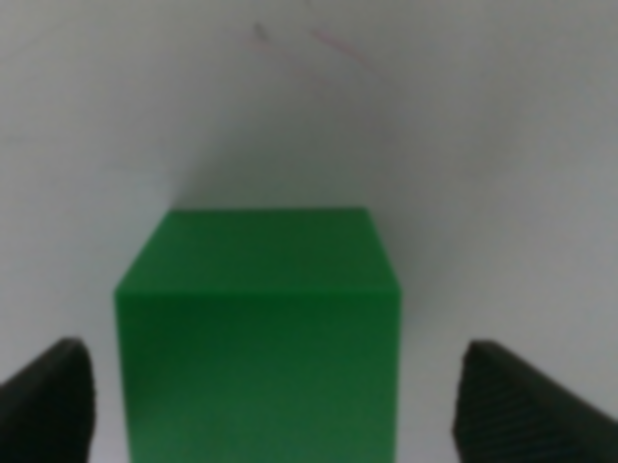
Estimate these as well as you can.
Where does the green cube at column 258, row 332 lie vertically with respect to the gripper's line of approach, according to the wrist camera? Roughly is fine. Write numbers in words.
Up one centimetre.
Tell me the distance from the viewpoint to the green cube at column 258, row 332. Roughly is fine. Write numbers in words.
Twelve centimetres.
